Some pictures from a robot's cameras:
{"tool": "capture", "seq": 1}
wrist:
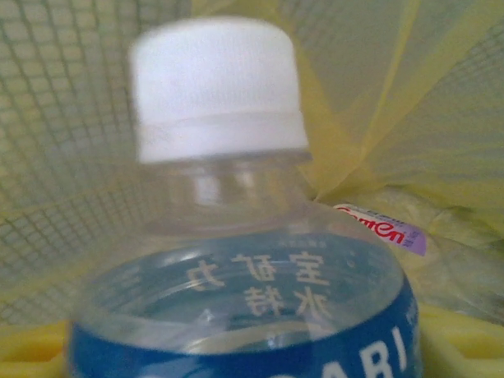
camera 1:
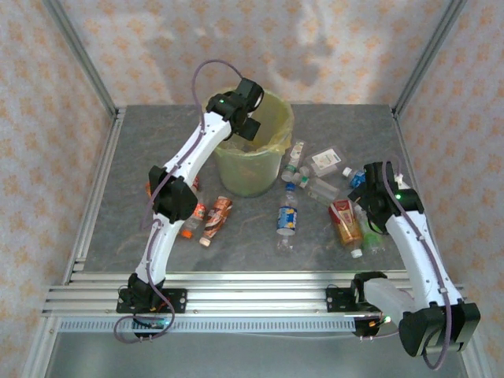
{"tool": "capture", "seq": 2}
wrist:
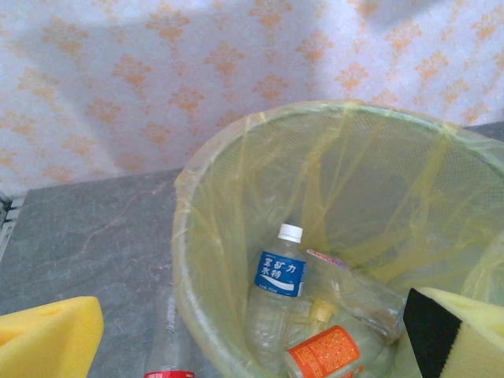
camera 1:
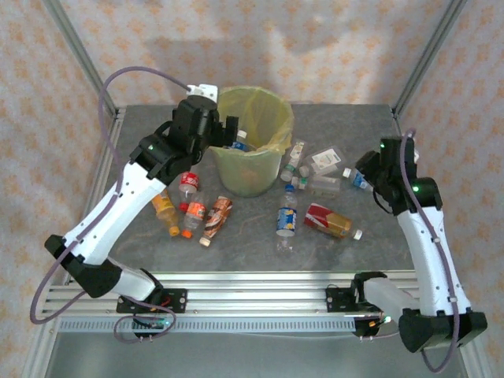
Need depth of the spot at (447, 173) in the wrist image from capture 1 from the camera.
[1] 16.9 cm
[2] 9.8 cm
1
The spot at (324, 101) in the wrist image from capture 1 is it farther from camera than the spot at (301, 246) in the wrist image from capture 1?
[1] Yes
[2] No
1
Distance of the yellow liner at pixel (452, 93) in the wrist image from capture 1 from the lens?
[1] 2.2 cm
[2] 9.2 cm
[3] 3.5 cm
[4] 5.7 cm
2
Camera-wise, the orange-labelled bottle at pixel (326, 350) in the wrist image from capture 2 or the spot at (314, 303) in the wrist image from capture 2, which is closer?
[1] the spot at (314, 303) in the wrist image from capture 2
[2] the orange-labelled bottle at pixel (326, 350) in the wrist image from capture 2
2
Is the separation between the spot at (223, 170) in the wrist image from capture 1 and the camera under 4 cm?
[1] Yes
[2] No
2
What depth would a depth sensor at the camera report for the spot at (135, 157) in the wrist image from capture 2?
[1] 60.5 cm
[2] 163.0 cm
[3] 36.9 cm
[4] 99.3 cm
1
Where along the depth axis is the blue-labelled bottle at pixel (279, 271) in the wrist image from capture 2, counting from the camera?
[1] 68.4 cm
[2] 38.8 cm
2
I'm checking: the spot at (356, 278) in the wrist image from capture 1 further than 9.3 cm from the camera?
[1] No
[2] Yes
1
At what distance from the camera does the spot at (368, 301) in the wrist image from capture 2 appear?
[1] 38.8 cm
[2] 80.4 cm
1
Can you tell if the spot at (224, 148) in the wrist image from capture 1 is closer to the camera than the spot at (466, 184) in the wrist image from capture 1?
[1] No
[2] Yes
2
